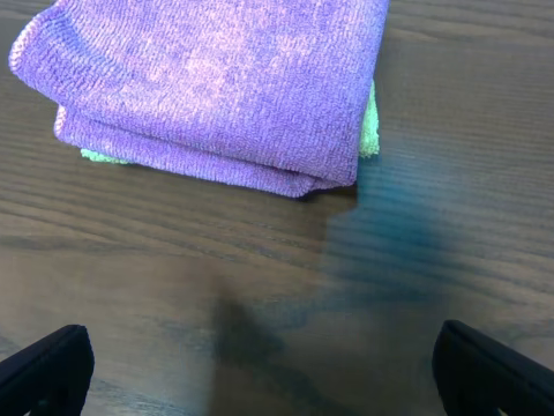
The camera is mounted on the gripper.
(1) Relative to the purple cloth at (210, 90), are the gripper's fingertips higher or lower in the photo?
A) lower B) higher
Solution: A
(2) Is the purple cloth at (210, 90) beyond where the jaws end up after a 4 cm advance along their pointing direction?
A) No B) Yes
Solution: B
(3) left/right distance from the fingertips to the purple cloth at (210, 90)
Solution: 17 mm to the left
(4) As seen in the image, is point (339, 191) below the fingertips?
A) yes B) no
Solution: B
